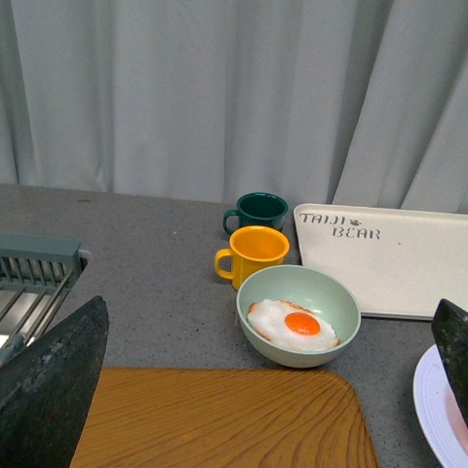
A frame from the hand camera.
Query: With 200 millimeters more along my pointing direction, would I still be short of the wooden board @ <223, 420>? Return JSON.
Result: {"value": false}
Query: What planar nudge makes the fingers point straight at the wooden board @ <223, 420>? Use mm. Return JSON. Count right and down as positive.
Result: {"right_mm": -16, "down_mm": 249}
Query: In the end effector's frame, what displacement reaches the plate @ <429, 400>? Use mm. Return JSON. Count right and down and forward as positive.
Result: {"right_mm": 178, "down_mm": 243, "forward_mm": 162}
